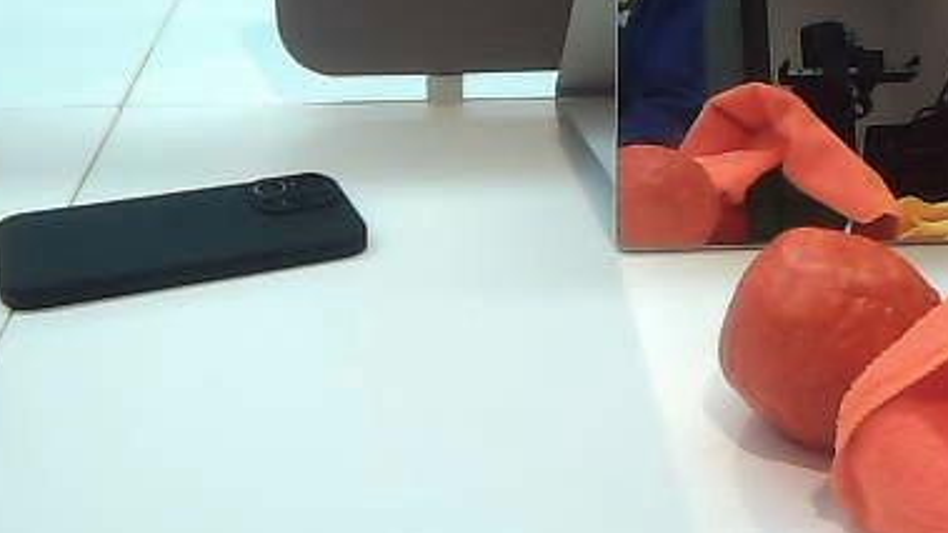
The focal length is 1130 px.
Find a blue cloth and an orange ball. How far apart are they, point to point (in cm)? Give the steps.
Blue cloth: at (661, 78), depth ≈ 51.7 cm
Orange ball: at (824, 301), depth ≈ 36.3 cm
Gap across the image ≈ 9.5 cm
Depth gap = 51.7 − 36.3 = 15.4 cm
Total distance = √(gap across the image² + depth gap²) = √(9.5² + 15.4²) = 18.1 cm
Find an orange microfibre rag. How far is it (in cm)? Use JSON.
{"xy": [756, 128], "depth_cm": 52.5}
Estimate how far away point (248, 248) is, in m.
0.511
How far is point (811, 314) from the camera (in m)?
0.364
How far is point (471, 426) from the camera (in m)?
0.406
